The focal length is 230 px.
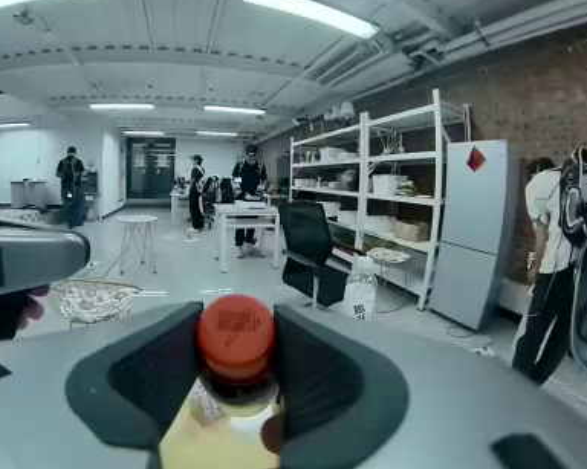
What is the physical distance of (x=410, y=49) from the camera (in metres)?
1.992

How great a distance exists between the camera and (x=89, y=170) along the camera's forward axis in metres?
3.785

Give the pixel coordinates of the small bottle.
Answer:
(234, 347)

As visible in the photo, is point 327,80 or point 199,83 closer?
point 327,80

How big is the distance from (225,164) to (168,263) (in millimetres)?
3100

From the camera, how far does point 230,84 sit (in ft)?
11.196

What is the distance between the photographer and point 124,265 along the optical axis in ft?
8.184

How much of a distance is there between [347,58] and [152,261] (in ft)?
12.062

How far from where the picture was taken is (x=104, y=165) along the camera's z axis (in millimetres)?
3975

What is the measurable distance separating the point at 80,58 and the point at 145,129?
2.494 metres

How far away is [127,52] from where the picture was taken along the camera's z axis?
1.850 meters

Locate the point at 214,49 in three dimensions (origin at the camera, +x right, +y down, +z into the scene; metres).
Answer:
(-0.929, -2.412, 2.266)

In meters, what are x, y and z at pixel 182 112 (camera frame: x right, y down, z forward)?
(-2.348, -2.652, 4.113)

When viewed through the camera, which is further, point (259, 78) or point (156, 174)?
point (156, 174)

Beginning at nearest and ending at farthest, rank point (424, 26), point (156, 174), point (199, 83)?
point (424, 26), point (199, 83), point (156, 174)

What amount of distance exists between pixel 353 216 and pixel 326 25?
2.303m

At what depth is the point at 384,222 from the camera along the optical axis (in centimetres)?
262.4

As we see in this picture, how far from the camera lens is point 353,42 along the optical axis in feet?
7.209
